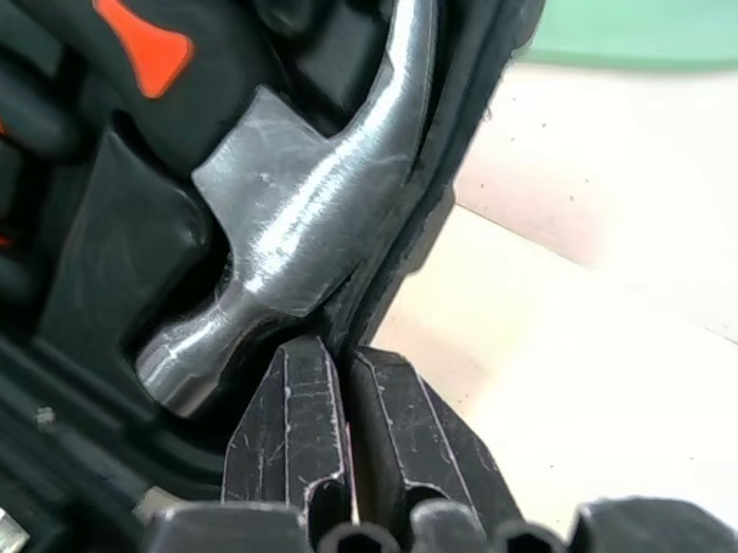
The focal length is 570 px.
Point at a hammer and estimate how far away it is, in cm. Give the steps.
Location: (289, 231)
Opposite edges: (220, 143), (364, 253)
Apparent size = sqrt((364 - 220)^2 + (253 - 143)^2) = 181 px
Physical size: about 3.1 cm
Depth = focal length * physical size / apparent size = 570 * 3.1 / 181 = 9.8 cm
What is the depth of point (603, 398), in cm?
16.7
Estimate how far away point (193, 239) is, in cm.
10.5
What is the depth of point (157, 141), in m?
0.103
